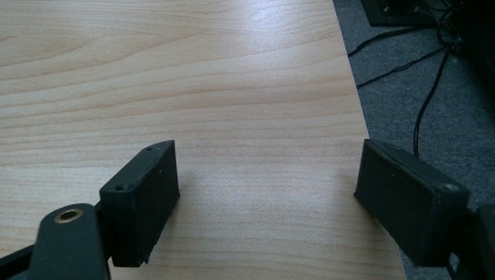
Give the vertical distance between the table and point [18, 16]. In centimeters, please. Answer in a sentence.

It's 0.0 cm up.

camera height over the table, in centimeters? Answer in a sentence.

The camera is at 10.2 cm.

